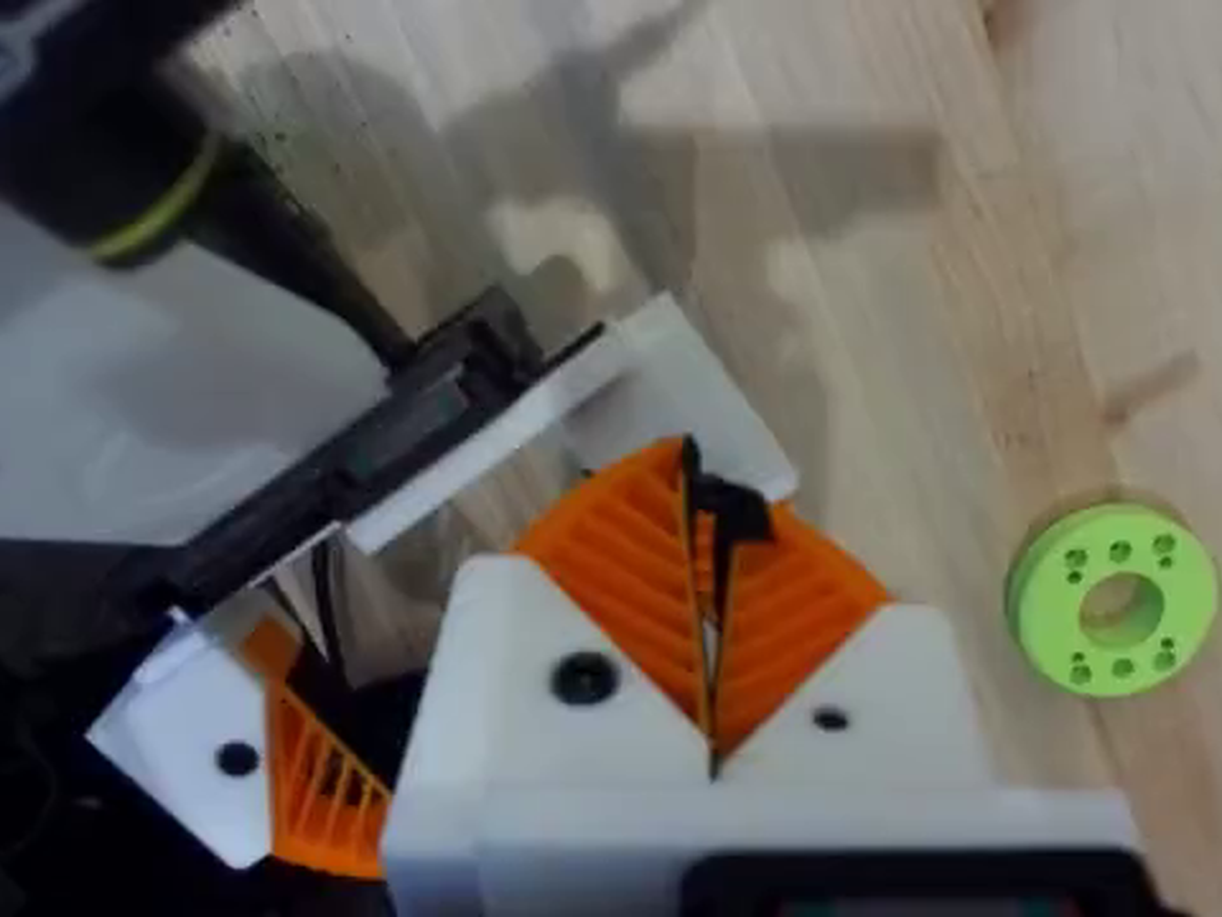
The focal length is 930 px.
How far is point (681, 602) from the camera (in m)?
0.166
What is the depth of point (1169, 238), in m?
0.379
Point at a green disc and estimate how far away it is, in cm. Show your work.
Location: (1116, 582)
Edges: (1041, 672), (1185, 528)
Size in the image = √((1185 − 1041)² + (672 − 528)²) = 204 px
Actual size ≈ 8.7 cm
Distance from the camera = focal length × actual size / size in the image = 930 × 8.7 / 204 = 39.7 cm
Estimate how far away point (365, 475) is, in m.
0.195
